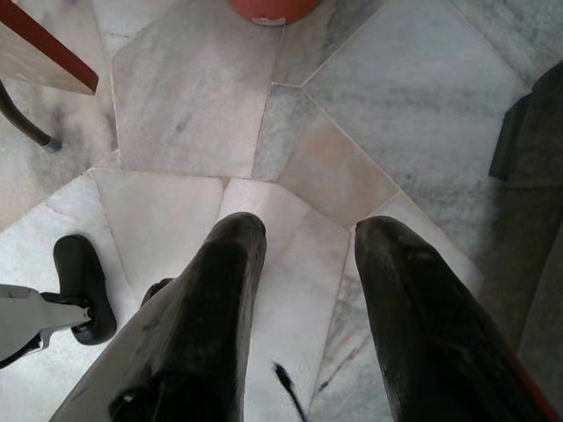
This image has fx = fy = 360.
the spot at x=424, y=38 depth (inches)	24.9
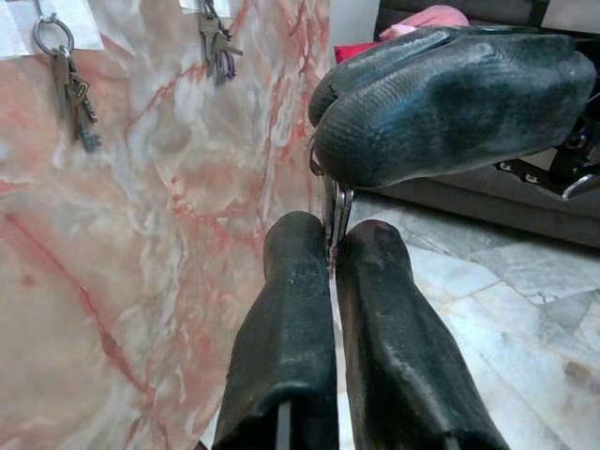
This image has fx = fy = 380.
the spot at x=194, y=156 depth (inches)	18.6
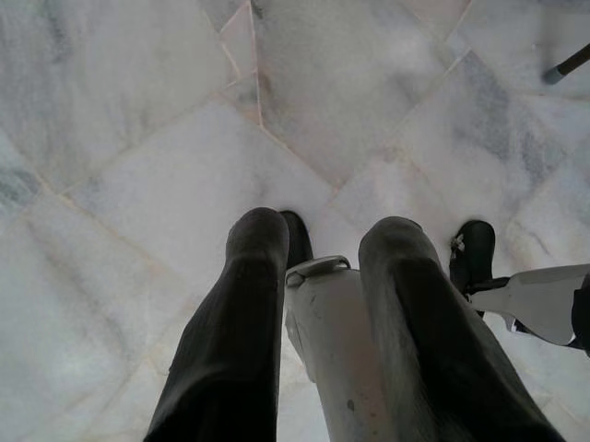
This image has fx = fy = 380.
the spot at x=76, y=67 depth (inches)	22.9
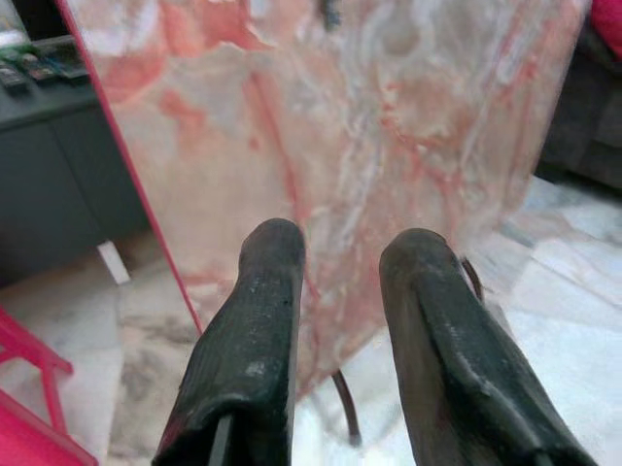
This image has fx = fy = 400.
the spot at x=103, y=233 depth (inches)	36.1
